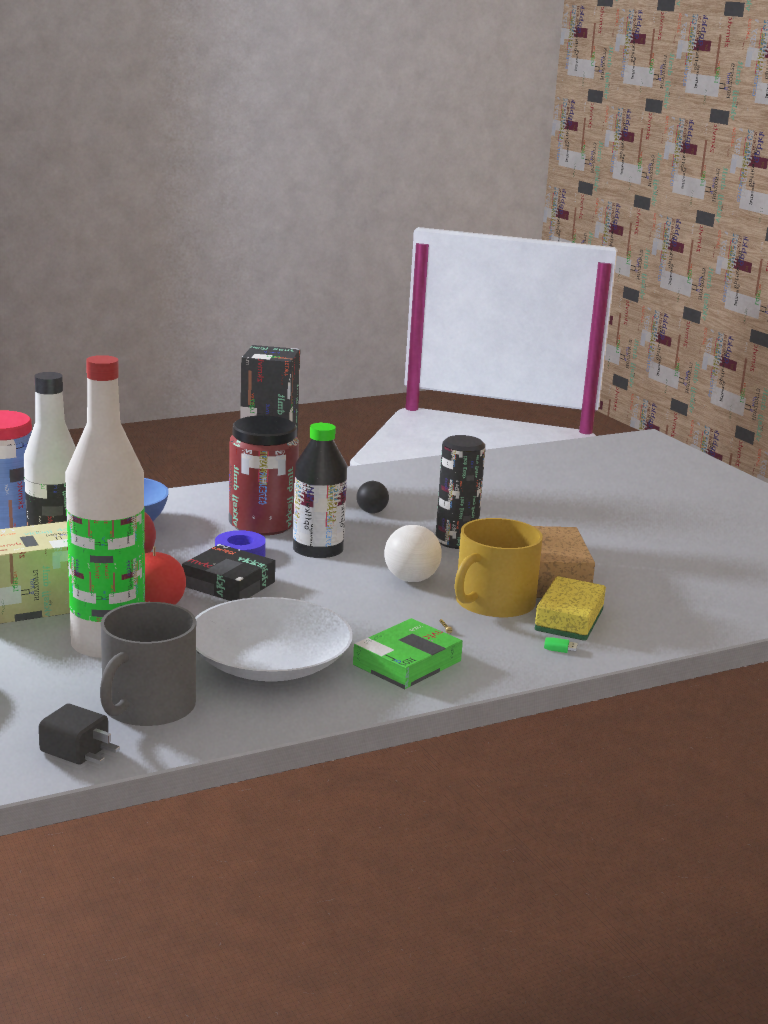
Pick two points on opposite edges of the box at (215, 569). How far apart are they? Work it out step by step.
Actual size ≈ 9.7 cm
Opposite edges: (186, 561), (268, 585)
Apparent size = √((268 - 186)² + (585 - 561)²) = 85 px
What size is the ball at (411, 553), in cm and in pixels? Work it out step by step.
Actual size ≈ 6.6 cm
Opposite edges: (384, 553), (441, 553)
Apparent size = 441 - 384 = 57 px
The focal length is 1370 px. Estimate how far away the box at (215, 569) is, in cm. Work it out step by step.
Distance from the camera = focal length · actual size / apparent size = 1370 · 9.7 / 85 = 156.3 cm
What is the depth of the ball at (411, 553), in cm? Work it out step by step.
Distance from the camera = focal length · actual size / apparent size = 1370 · 6.6 / 57 = 158.6 cm
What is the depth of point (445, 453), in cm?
166.9
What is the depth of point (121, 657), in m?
1.24
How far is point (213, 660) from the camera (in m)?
1.33
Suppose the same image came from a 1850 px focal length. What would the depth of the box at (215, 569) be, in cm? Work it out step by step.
Distance from the camera = focal length · actual size / apparent size = 1850 · 9.7 / 85 = 211.1 cm
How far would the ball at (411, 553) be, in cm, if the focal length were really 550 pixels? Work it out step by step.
Distance from the camera = focal length · actual size / apparent size = 550 · 6.6 / 57 = 63.7 cm
